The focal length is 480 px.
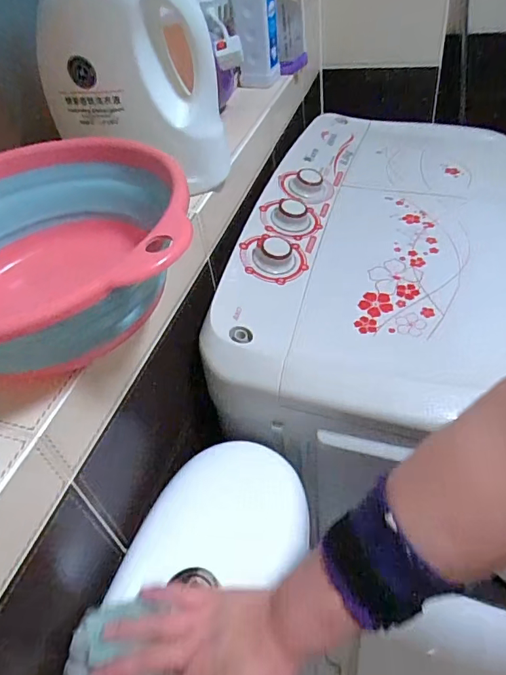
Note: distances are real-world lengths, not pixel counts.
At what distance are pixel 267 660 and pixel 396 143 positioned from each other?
2.652ft

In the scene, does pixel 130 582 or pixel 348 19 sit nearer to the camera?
pixel 130 582

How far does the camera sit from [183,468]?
554mm

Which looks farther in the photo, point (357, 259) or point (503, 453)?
point (357, 259)

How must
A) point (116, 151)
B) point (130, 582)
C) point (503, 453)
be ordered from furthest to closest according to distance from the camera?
point (130, 582) → point (116, 151) → point (503, 453)

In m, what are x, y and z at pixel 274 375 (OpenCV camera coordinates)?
(0.024, 0.039, 0.521)

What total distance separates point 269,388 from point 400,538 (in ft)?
0.760

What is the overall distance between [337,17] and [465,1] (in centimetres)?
27.2

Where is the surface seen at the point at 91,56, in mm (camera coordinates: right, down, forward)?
(-163, -283, 459)

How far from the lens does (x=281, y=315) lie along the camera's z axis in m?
0.569

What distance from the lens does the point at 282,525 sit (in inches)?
21.00

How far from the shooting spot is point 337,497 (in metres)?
0.611

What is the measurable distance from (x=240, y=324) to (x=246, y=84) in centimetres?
48.7

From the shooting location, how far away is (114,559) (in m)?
0.500

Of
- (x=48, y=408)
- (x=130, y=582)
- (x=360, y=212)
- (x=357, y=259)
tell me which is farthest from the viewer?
(x=360, y=212)

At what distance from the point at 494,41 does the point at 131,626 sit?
1264mm

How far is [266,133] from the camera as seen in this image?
2.781ft

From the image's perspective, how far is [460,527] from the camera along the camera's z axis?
0.299m

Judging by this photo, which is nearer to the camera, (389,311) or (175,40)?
(175,40)

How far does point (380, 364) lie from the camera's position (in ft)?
1.696

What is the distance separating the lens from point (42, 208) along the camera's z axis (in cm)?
48.0

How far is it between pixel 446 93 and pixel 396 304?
84.5 cm

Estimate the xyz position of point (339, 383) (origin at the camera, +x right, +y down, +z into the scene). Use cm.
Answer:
(9.2, 4.7, 51.1)
